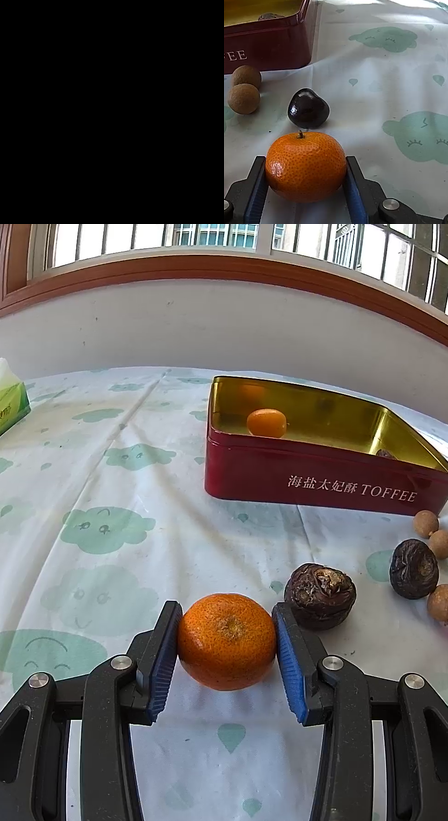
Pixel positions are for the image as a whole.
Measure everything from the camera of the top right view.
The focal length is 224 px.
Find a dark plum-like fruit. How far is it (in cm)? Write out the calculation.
Pixel: (308, 108)
Edges: (292, 97), (323, 124)
Size in the image = sqrt((323 - 292)^2 + (124 - 97)^2) = 41 px
True size ≈ 2.7 cm
Distance from the camera = focal length * true size / size in the image = 224 * 2.7 / 41 = 14.8 cm
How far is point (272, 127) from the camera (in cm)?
15.9
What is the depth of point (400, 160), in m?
0.126
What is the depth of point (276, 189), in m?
0.102
